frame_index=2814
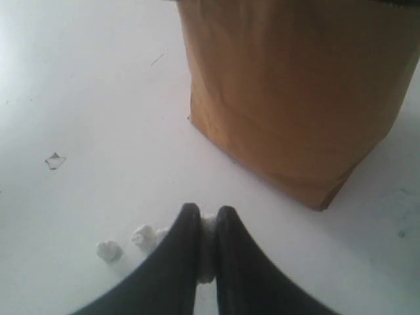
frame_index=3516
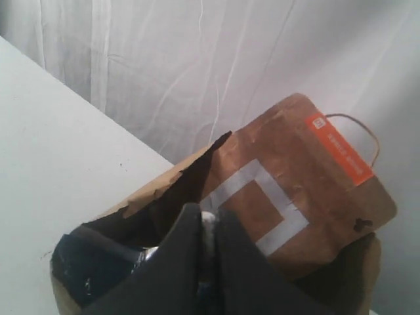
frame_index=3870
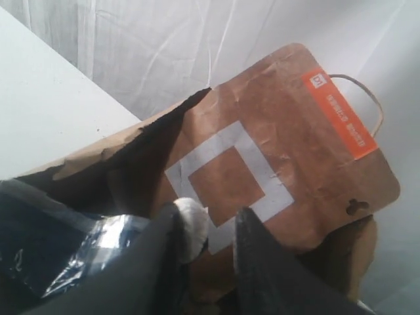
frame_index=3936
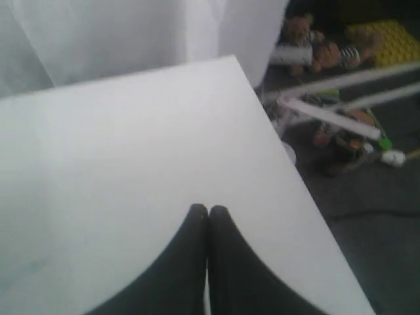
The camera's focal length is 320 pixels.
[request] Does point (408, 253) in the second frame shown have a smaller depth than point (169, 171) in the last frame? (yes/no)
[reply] No
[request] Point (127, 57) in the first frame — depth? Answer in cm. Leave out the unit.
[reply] 51.8
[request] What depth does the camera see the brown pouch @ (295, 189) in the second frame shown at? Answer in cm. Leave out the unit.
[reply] 25.9
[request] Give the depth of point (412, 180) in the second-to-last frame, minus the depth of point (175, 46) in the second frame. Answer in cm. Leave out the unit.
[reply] -23.3
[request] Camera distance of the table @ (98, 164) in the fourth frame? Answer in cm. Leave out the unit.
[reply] 42.1
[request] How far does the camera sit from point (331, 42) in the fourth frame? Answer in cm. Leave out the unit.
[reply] 143.4
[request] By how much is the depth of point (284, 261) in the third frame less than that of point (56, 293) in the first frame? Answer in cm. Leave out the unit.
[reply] 24.4
